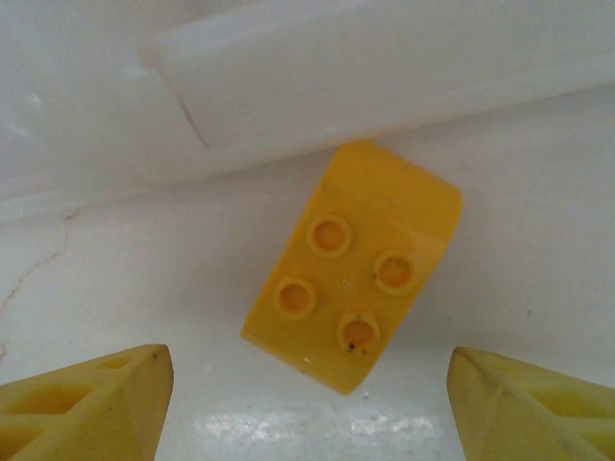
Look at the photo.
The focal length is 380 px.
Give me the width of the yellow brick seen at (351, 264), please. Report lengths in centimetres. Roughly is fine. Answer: Close to 3 centimetres.
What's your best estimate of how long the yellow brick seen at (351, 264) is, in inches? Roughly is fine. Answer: Around 2 inches, longest side.
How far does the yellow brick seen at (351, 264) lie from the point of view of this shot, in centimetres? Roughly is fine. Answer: Maybe 8 centimetres.
